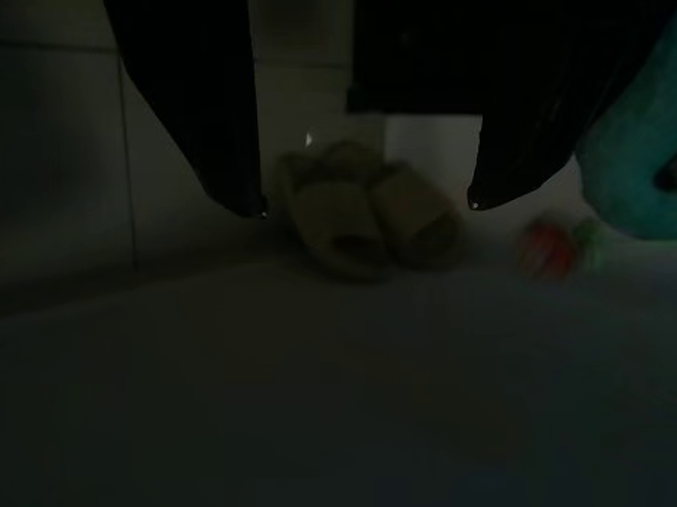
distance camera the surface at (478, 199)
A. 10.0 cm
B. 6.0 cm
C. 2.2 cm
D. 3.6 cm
A
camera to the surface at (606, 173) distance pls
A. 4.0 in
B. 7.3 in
B
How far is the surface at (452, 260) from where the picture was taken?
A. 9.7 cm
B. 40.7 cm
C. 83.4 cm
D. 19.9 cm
C
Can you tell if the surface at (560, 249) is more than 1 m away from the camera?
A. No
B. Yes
A
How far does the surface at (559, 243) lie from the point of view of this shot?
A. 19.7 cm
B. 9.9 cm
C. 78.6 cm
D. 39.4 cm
C
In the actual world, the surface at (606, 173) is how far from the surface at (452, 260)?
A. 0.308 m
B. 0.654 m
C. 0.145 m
B
